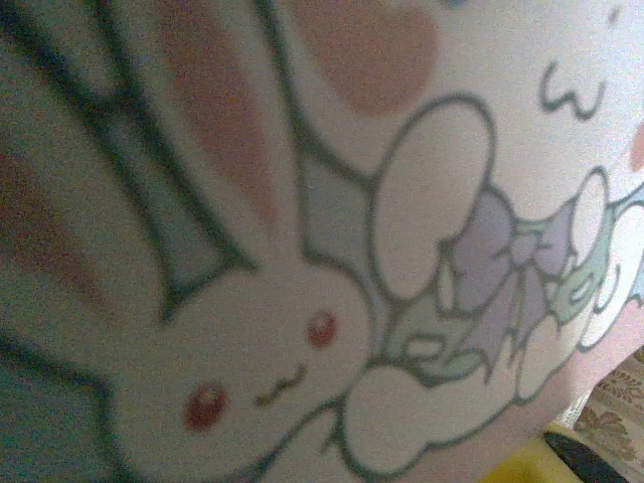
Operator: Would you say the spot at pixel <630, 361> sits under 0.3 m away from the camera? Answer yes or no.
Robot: no
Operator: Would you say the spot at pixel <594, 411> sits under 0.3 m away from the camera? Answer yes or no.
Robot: no
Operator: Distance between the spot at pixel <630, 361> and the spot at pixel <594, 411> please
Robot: ~78 mm
